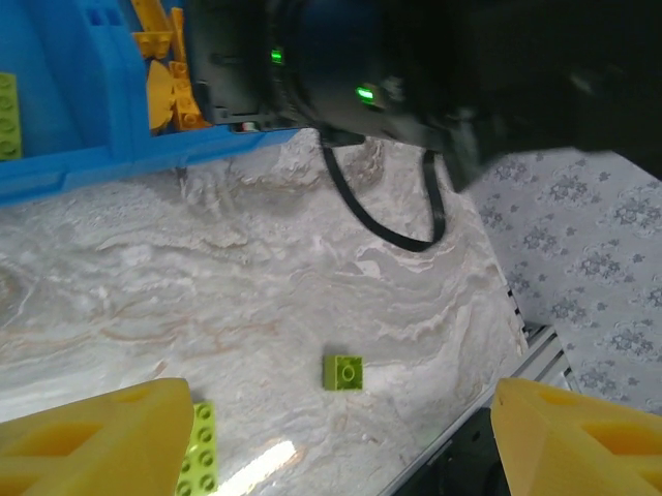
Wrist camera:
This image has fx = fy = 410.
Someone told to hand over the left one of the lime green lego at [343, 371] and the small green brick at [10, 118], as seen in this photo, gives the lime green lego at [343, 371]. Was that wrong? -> yes
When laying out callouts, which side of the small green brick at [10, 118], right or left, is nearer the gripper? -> right
